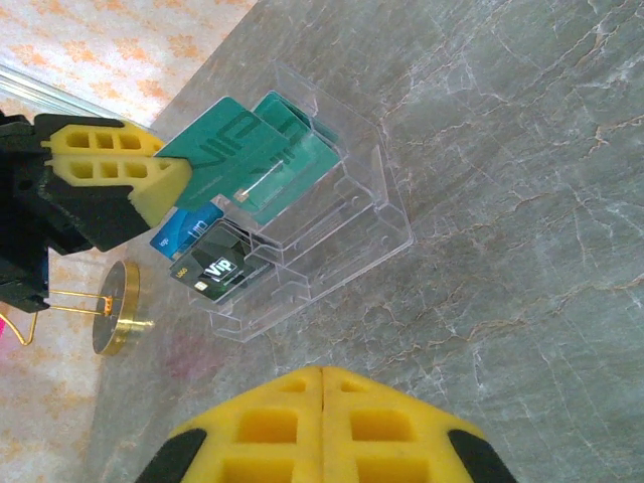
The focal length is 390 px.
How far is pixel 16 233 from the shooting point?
175 millimetres

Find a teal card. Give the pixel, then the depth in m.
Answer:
(216,156), 0.222 m

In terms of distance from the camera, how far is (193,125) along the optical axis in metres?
0.196

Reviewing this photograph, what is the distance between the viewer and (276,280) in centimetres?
34.7

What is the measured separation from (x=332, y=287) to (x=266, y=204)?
7.7 centimetres

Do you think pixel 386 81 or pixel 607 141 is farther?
pixel 386 81

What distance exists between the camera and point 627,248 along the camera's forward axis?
0.165m

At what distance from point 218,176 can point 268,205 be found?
4.8 centimetres

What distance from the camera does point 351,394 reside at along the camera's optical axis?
7.5 centimetres

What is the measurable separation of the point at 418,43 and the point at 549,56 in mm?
105

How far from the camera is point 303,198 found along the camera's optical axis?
1.129ft

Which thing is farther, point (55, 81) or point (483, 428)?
point (55, 81)

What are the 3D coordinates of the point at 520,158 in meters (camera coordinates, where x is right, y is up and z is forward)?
(0.105, 0.043, 0.210)

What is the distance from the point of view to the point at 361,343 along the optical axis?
25.8 cm

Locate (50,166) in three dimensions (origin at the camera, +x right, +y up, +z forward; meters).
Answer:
(-0.128, 0.033, 0.181)

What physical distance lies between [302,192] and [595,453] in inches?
8.02

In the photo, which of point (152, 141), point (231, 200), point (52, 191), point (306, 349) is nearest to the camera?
point (52, 191)

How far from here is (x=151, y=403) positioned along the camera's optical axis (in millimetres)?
473
